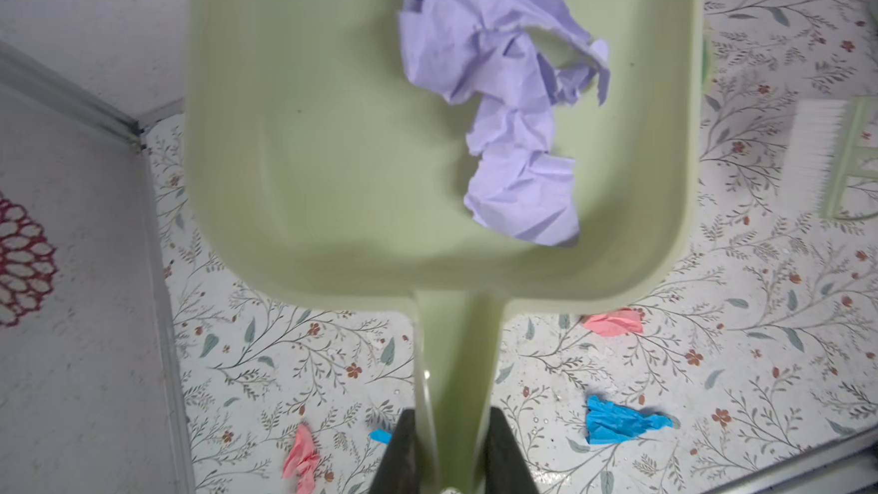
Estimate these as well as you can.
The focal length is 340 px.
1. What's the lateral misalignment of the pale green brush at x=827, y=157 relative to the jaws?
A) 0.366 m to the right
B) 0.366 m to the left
A
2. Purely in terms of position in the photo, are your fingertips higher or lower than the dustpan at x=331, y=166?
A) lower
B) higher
A
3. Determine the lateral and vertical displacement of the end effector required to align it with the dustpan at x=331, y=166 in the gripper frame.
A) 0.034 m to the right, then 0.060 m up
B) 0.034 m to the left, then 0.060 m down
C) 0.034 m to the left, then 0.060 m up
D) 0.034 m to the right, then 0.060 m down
C
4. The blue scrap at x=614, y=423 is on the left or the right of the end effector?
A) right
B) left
A
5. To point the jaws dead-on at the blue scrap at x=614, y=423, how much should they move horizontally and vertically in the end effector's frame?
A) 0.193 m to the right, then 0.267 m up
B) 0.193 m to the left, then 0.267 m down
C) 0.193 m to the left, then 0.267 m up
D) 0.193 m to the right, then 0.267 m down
D
